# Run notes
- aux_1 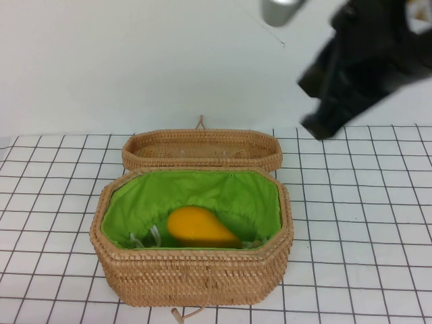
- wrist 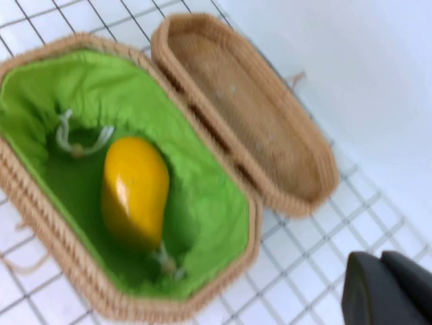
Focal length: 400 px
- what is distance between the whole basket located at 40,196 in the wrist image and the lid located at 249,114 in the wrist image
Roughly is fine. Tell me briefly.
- ~314 millimetres
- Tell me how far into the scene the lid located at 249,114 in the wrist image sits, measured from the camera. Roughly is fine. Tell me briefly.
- Roughly 551 millimetres.
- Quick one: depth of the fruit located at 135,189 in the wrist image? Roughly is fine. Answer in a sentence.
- It's roughly 371 millimetres from the lens.
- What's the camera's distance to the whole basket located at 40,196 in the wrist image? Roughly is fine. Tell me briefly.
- 314 millimetres or so.
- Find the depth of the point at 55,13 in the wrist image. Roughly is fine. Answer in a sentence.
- Its depth is about 525 millimetres.
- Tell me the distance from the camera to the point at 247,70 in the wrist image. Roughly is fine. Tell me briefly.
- Around 572 millimetres.
